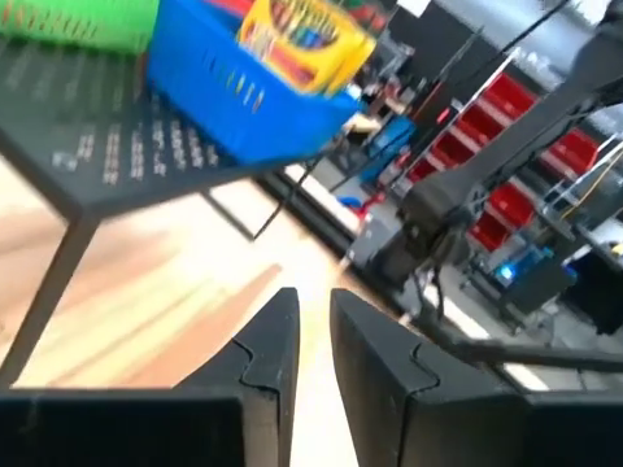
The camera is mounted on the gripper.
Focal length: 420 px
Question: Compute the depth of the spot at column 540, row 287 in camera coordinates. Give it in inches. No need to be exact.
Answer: 139 in

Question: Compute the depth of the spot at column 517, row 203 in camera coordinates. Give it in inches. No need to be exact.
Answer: 147 in

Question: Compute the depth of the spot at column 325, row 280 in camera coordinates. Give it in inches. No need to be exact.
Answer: 20 in

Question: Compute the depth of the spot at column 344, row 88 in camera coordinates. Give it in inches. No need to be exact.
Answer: 13 in

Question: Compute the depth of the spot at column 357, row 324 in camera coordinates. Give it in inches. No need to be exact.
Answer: 3 in

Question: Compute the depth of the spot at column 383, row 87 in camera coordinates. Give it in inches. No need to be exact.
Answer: 99 in

